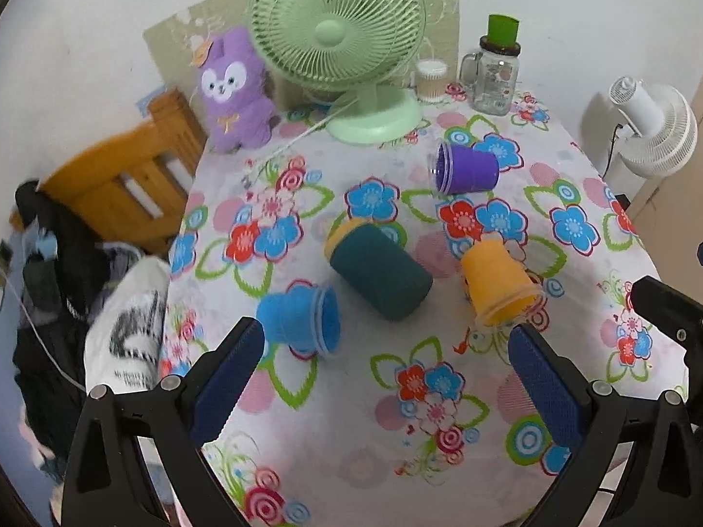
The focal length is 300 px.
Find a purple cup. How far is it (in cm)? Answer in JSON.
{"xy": [460, 169], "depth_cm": 35.3}
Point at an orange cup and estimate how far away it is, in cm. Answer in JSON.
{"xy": [501, 289], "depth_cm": 25.7}
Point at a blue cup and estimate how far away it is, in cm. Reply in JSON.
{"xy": [302, 317], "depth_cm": 25.6}
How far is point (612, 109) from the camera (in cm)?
68.1
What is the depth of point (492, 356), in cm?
28.2
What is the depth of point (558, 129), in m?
0.478
